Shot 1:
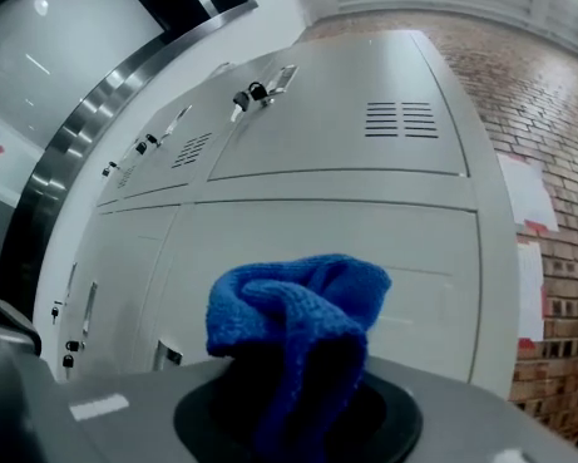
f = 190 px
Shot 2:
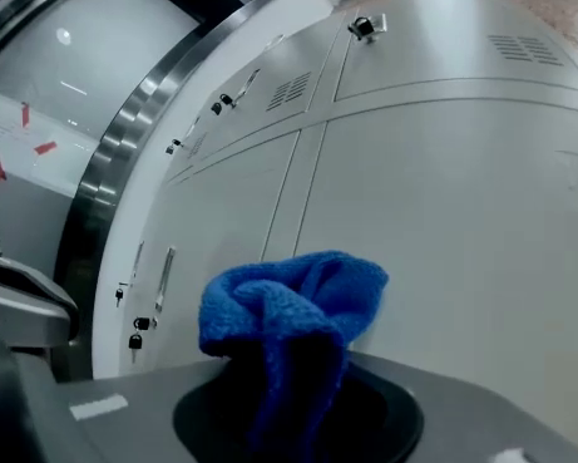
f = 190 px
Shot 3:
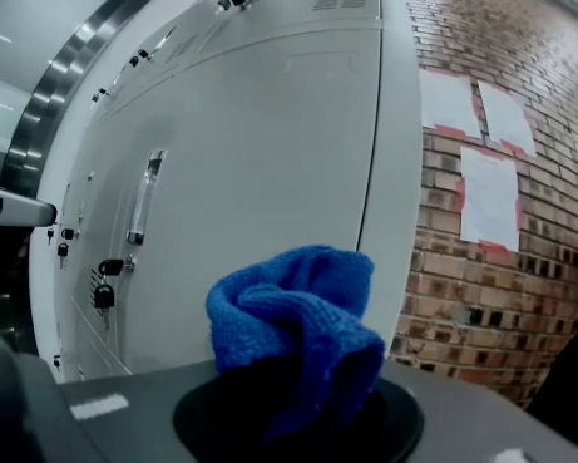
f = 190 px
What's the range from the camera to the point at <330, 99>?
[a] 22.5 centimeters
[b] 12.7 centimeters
[b] 12.7 centimeters
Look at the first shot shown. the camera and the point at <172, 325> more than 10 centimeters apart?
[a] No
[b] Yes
[b] Yes
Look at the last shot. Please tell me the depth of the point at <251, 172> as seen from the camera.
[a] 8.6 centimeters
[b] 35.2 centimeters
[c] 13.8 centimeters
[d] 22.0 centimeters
[c] 13.8 centimeters
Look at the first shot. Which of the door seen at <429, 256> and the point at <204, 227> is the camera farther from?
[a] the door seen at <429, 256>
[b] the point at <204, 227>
[b] the point at <204, 227>
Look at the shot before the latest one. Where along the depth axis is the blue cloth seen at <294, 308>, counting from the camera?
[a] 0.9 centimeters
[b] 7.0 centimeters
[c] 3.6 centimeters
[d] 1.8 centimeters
[b] 7.0 centimeters
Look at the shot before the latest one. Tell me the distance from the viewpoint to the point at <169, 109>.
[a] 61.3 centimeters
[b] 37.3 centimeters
[a] 61.3 centimeters
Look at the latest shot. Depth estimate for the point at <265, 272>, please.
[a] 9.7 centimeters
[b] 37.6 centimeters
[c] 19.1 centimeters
[a] 9.7 centimeters
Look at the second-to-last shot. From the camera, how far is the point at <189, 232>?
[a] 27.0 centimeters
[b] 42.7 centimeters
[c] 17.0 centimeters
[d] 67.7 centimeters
[a] 27.0 centimeters
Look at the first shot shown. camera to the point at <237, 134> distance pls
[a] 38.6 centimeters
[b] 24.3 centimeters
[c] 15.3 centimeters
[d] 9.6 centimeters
[b] 24.3 centimeters
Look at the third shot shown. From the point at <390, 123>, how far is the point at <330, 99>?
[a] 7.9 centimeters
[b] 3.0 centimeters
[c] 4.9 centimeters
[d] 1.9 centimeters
[c] 4.9 centimeters
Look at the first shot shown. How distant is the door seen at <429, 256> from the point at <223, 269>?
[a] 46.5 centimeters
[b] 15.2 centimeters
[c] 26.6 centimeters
[b] 15.2 centimeters
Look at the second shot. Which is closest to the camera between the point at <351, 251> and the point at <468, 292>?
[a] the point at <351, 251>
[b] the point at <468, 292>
[b] the point at <468, 292>
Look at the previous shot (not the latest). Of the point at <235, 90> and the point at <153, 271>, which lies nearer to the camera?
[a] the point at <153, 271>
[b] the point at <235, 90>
[a] the point at <153, 271>
